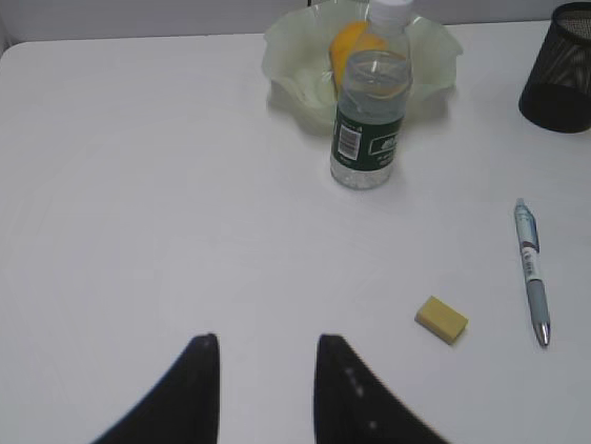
the eraser grasp width ... 2.3 centimeters
the pen depth estimate ... 41.3 centimeters
Euclidean distance the pen located at (x=530, y=274) to the bottle located at (x=370, y=117) ... 17.8 centimeters
distance from camera to the eraser ... 38.5 centimeters
